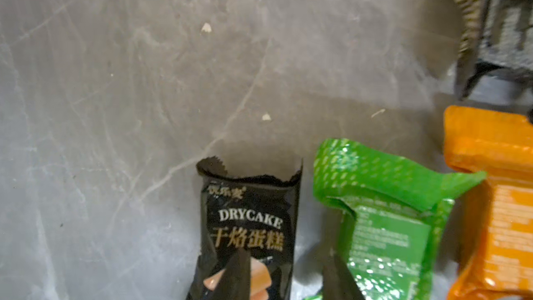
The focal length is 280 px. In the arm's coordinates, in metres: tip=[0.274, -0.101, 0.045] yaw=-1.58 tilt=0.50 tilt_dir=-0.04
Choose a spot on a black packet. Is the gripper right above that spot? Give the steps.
Black packet: at (253, 229)
Going straight down, the gripper lands at: (281, 237)
Gap right in the image ≈ -0.012 m
Gap up in the image ≈ 0.004 m
Image right, in the arm's axes = (cos(yaw), sin(yaw)) = (cos(-1.58), sin(-1.58)) = (-0.009, -1.000)
Image up, in the arm's axes = (-sin(yaw), cos(yaw)) = (1.000, -0.009)
Move = gap right * image right + gap up * image up = -0.012 * (-0.009, -1.000) + 0.004 * (1.000, -0.009) = (0.004, 0.012) m
New position = tip + move = (0.274, -0.101) + (0.004, 0.012) = (0.278, -0.089) m
Distance to move = sqrt(0.004^2 + 0.012^2) = 0.013 m
Lined up (within 0.02 m)? 0.013 < 0.02, so yes
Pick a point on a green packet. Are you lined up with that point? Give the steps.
Green packet: at (384, 229)
Going straight down, the gripper lands at: (281, 237)
Gap right in the image ≈ 0.044 m
Gap up in the image ≈ 0.004 m
Image right, in the arm's axes = (cos(yaw), sin(yaw)) = (cos(-1.58), sin(-1.58)) = (-0.009, -1.000)
Image up, in the arm's axes = (-sin(yaw), cos(yaw)) = (1.000, -0.009)
Move = gap right * image right + gap up * image up = 0.044 * (-0.009, -1.000) + 0.004 * (1.000, -0.009) = (0.004, -0.044) m
New position = tip + move = (0.274, -0.101) + (0.004, -0.044) = (0.278, -0.145) m
Distance to move = sqrt(0.004^2 + (-0.044)^2) = 0.044 m
Lined up (within 0.02 m)? 0.044 >= 0.02, so no
